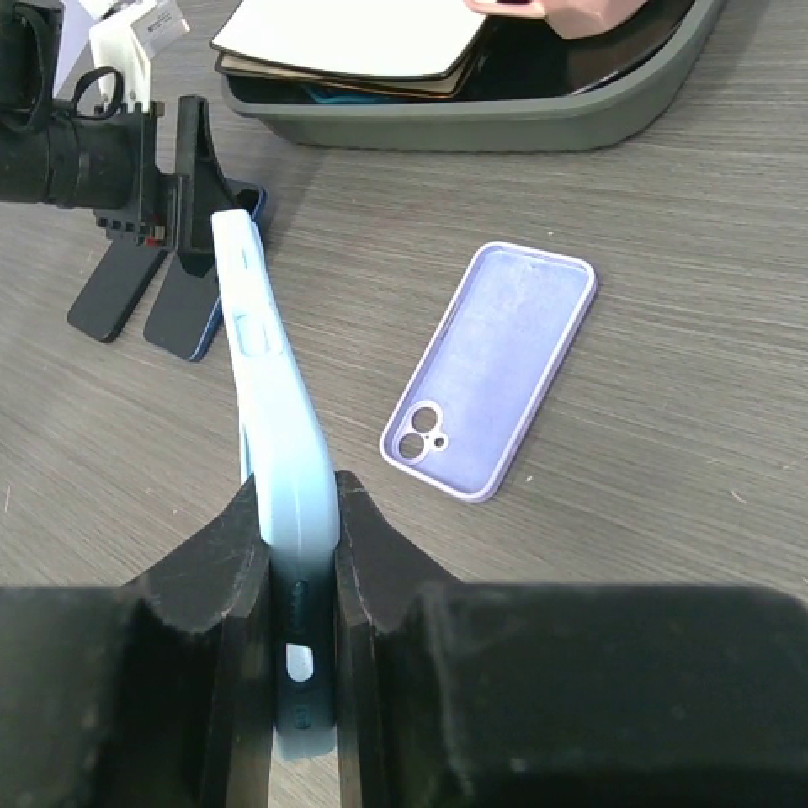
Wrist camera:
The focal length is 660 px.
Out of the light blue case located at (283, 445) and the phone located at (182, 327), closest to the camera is the light blue case.
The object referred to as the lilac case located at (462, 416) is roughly 15cm long.
